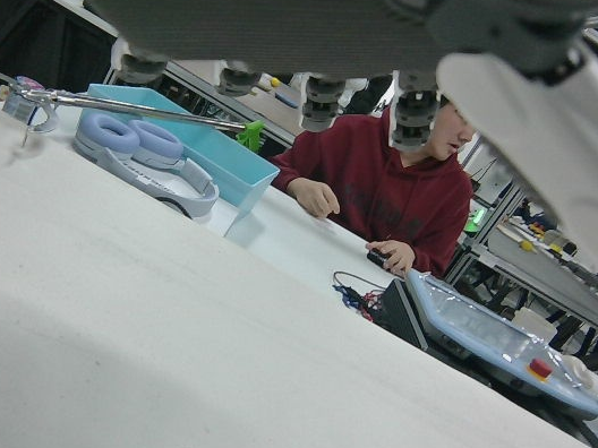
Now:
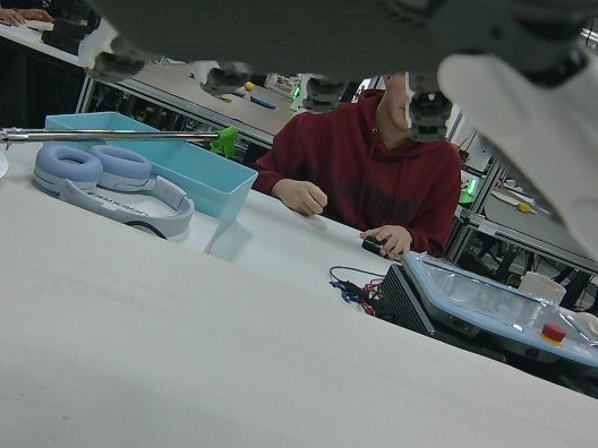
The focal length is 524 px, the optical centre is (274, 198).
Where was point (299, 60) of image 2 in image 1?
on the gripper
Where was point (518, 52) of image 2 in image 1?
on the gripper
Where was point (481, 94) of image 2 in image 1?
on the gripper
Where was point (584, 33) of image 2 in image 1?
on the gripper
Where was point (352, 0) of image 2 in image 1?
on the gripper
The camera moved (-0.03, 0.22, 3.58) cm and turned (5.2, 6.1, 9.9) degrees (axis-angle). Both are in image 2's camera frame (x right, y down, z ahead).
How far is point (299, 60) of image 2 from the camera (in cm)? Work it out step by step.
Match in image 1: it moves with the camera, so can't triangulate
Estimated depth ≈ 9.9 cm
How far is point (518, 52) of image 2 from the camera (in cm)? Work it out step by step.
Match in image 1: it moves with the camera, so can't triangulate
Estimated depth ≈ 7.7 cm
